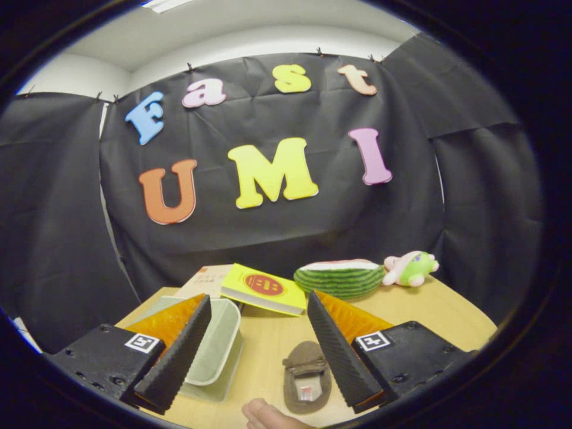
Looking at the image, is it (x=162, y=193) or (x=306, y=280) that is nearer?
(x=306, y=280)

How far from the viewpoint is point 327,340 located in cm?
8.8

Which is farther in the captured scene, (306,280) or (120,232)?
(120,232)

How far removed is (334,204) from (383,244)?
12.95 inches

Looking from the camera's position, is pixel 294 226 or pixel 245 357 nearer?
pixel 245 357

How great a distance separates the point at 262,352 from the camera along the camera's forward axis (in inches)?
13.57

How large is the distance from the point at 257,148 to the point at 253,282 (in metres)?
0.625

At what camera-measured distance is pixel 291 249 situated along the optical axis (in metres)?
0.798

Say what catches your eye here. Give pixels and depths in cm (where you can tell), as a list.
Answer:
- watermelon toy (339,277): 51.4 cm
- desk (270,345): 37.1 cm
- yellow book (264,289): 52.9 cm
- plush toy (412,269): 47.0 cm
- brown shoe (305,376)
- pale green box (216,351)

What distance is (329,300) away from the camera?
12.7 centimetres

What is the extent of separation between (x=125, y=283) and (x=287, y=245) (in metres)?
0.942

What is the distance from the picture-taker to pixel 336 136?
2.581 feet

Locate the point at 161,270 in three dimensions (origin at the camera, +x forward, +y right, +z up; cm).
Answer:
(79.5, -62.8, -33.7)

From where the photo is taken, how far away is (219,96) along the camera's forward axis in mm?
772

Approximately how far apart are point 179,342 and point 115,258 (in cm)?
111.4

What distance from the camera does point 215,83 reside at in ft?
2.509

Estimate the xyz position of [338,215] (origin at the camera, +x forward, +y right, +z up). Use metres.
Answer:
(0.792, 0.222, -0.004)

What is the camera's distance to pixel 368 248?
0.809 metres
